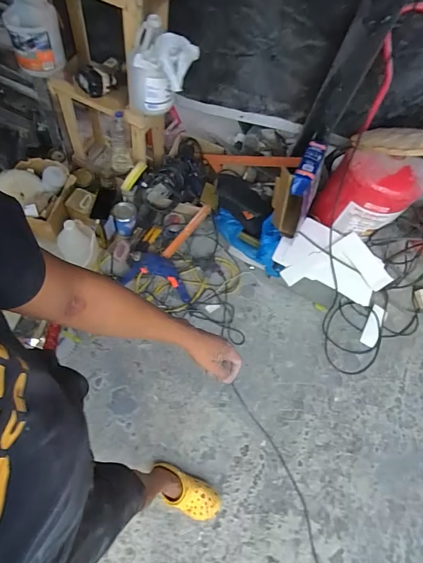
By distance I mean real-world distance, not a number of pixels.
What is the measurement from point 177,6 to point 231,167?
2.233 ft

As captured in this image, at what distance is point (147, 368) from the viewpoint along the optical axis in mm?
1459

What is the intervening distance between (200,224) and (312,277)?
583mm

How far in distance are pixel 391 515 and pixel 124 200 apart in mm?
1585

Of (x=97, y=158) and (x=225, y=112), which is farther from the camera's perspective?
(x=97, y=158)

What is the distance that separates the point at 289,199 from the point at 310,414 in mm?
843

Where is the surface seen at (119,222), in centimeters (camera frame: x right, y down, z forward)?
(-40.9, -26.4, 157.7)

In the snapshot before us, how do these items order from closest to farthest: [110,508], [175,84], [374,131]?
[110,508] → [175,84] → [374,131]

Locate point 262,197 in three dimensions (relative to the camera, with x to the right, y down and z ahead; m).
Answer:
(0.228, -0.378, 1.630)

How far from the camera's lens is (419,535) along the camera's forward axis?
53.28 inches

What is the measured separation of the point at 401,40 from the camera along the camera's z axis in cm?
119.3

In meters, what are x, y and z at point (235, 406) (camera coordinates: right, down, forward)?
(0.090, 0.484, 1.447)

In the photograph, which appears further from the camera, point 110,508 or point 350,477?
point 350,477

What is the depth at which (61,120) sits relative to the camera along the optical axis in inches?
59.74

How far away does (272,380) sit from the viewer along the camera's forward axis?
4.963 feet

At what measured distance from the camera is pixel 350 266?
144.6 centimetres

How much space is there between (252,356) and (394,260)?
2.768 feet

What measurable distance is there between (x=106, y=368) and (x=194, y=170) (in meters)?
0.964

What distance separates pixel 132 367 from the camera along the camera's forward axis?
57.17 inches

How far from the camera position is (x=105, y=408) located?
4.542 feet

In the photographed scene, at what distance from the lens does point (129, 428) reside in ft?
4.478

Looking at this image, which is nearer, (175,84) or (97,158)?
(175,84)

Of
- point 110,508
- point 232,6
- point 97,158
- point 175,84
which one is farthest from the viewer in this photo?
point 97,158
